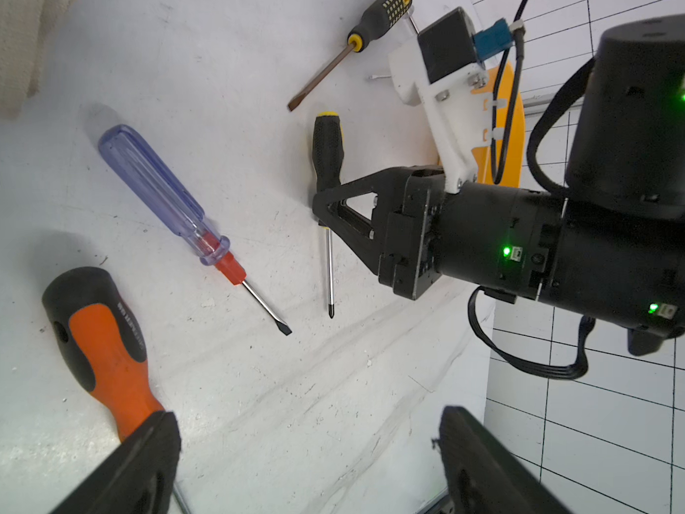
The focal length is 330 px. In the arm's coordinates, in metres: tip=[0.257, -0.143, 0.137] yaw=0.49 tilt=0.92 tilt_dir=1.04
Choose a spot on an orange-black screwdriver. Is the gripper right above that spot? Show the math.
Orange-black screwdriver: pixel (101, 344)
Spot straight below the gripper: (147, 338)
Error right in the image ≈ -0.021 m
Error up in the image ≈ 0.005 m
Image right, in the arm's axes = (cos(yaw), sin(yaw)) = (cos(0.49), sin(0.49)) = (0.882, 0.471)
Image up, in the arm's axes = (-sin(yaw), cos(yaw)) = (-0.471, 0.882)
Move = error right * image right + error up * image up = -0.021 * (0.882, 0.471) + 0.005 * (-0.471, 0.882) = (-0.021, -0.005) m
Target = tip + move = (0.257, -0.143) + (-0.021, -0.005) = (0.236, -0.148) m
Length of the move = sqrt((-0.021)^2 + (-0.005)^2) = 0.022 m
Lined up (within 0.02 m)? 0.022 >= 0.02, so no
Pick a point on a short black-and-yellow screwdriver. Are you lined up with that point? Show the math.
Short black-and-yellow screwdriver: pixel (383, 14)
Spot straight below the gripper: (147, 338)
Error right in the image ≈ 0.214 m
Error up in the image ≈ 0.227 m
Image right, in the arm's axes = (cos(yaw), sin(yaw)) = (cos(0.49), sin(0.49)) = (0.882, 0.471)
Image up, in the arm's axes = (-sin(yaw), cos(yaw)) = (-0.471, 0.882)
Move = error right * image right + error up * image up = 0.214 * (0.882, 0.471) + 0.227 * (-0.471, 0.882) = (0.082, 0.301) m
Target = tip + move = (0.257, -0.143) + (0.082, 0.301) = (0.339, 0.158) m
Length of the move = sqrt(0.082^2 + 0.301^2) = 0.312 m
Lined up (within 0.02 m)? 0.312 >= 0.02, so no
